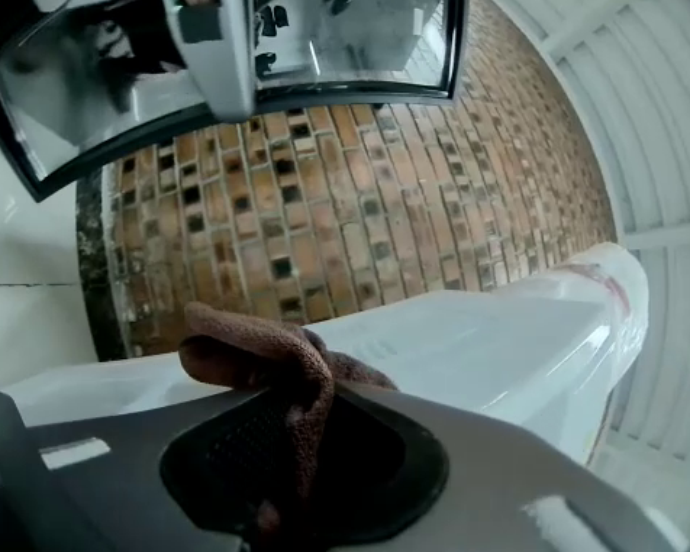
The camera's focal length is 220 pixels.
- camera-nearest of the surface at x=277, y=165 and the surface at x=418, y=207: The surface at x=277, y=165.
- the surface at x=442, y=287 to the surface at x=131, y=119 straight line: 0.784 metres.
- straight-line distance the surface at x=418, y=207 to the surface at x=277, y=165: 0.366 metres.
- the surface at x=442, y=287-the surface at x=131, y=119 closer to camera: The surface at x=131, y=119.
- the surface at x=486, y=115 to the surface at x=129, y=118 straight line: 1.023 metres.
- the surface at x=129, y=118 distance to camera: 0.227 metres.
